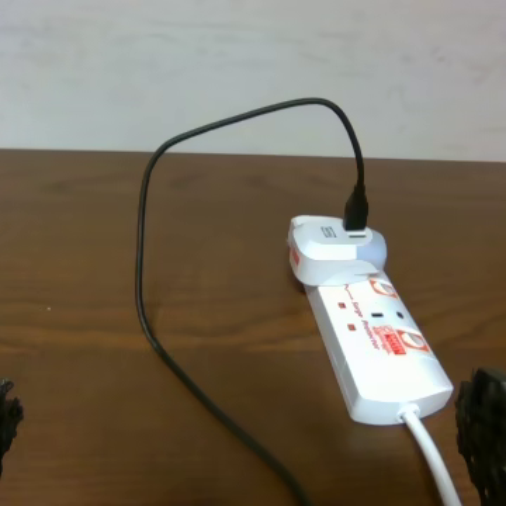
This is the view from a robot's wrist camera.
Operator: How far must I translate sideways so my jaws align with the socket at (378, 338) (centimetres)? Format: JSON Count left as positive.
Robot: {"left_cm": -9.9}
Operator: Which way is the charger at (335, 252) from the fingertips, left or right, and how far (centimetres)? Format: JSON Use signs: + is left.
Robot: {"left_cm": -7.9}
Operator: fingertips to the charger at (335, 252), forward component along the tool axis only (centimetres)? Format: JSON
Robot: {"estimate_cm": 23.6}
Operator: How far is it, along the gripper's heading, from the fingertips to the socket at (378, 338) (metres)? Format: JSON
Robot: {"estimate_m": 0.177}
